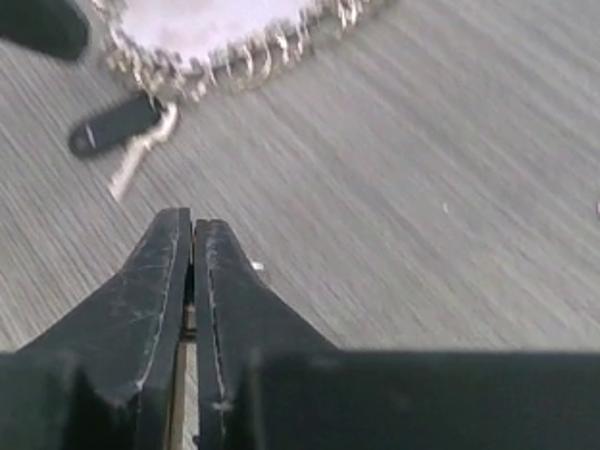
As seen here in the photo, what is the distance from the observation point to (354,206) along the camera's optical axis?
0.319 m

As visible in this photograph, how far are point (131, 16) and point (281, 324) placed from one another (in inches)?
12.20

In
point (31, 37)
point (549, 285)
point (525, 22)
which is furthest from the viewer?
point (525, 22)

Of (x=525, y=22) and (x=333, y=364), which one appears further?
(x=525, y=22)

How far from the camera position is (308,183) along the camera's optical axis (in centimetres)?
32.5

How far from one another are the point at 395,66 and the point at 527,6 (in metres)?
0.066

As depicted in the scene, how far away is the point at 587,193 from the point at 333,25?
0.435ft

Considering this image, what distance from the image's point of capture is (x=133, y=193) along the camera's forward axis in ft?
1.094

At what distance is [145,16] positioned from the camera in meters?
0.367

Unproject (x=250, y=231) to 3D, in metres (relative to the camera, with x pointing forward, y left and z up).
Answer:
(0.319, 0.021, -0.002)

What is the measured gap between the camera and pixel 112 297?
100 millimetres

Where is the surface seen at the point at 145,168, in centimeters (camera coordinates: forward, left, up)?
(33.7, 7.1, 2.6)

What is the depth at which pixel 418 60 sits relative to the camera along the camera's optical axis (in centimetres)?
34.2

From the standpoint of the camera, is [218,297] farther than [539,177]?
No

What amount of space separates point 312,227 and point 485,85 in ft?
0.322

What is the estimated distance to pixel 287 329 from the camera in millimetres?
92

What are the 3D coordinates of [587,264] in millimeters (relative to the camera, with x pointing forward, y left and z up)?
(299, -106, -14)

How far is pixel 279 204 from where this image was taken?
323 millimetres

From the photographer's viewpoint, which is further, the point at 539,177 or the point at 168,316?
the point at 539,177

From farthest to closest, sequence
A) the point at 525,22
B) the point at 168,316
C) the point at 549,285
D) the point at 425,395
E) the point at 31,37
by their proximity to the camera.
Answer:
the point at 525,22 → the point at 549,285 → the point at 31,37 → the point at 168,316 → the point at 425,395

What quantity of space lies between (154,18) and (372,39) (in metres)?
0.108

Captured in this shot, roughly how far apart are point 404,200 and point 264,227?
0.193ft

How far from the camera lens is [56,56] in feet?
0.720
